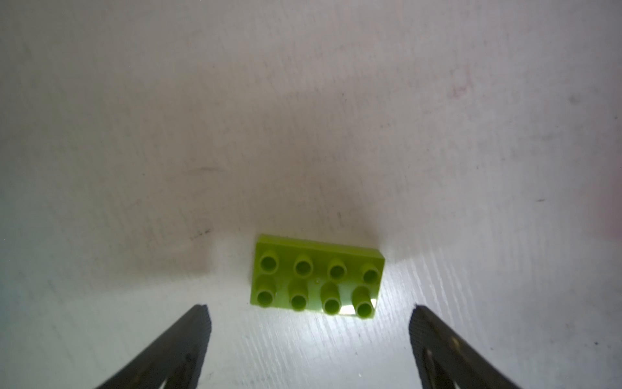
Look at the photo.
[INFO] in-plane offset from the gripper axis to the lime green brick: Left: 0.00 meters, up: 0.01 meters.
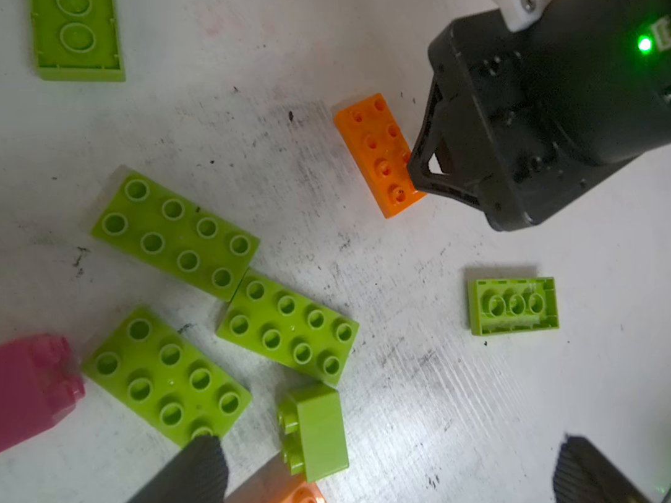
[INFO] in-plane offset from the gripper axis to the orange brick at (366, 125): Left: 0.01 meters, up: 0.03 meters.
